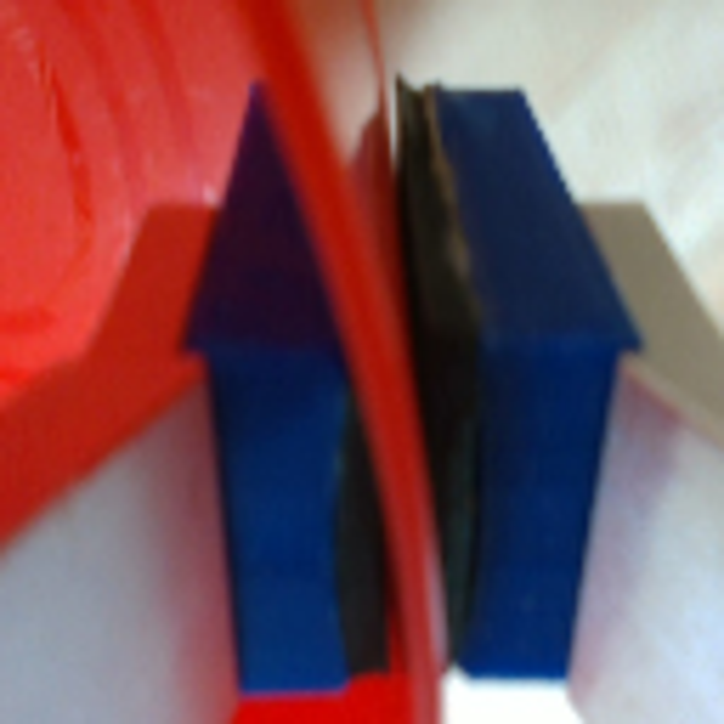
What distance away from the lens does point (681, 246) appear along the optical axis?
14.1 centimetres

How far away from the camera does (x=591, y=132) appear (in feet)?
0.431

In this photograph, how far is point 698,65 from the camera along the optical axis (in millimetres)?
126

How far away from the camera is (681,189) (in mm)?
136

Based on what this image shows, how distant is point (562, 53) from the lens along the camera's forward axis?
12.6 centimetres

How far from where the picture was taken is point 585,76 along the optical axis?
12.7cm

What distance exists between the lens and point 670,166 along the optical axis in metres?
0.134

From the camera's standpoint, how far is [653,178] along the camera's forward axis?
135 mm
